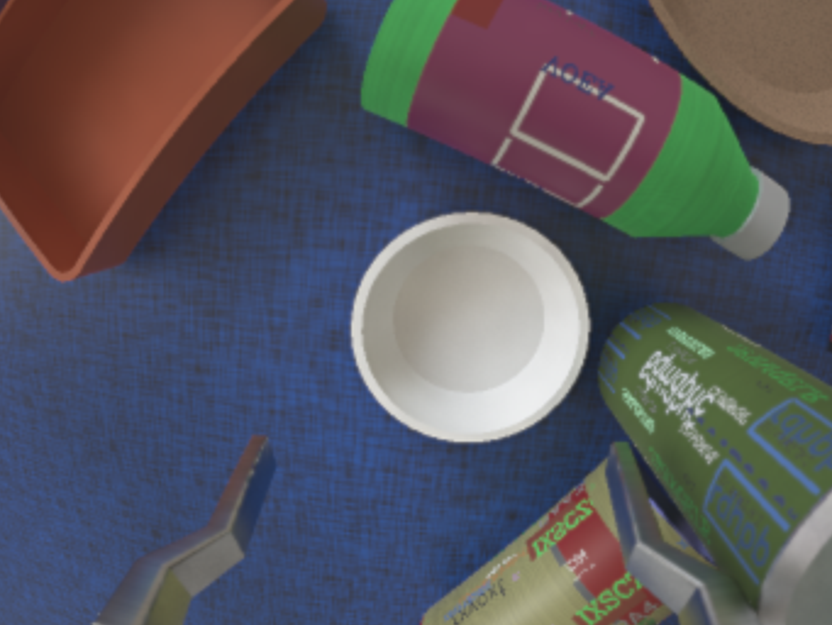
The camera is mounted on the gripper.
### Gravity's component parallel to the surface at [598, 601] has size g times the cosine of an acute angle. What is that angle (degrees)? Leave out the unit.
64

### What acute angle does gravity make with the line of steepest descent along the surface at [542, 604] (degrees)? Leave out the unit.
43

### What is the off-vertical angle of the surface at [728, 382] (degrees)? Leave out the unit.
0

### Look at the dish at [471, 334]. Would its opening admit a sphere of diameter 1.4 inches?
Yep.

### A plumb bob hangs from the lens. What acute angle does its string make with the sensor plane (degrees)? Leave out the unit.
76

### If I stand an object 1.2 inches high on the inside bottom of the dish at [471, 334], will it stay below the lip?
Nope.

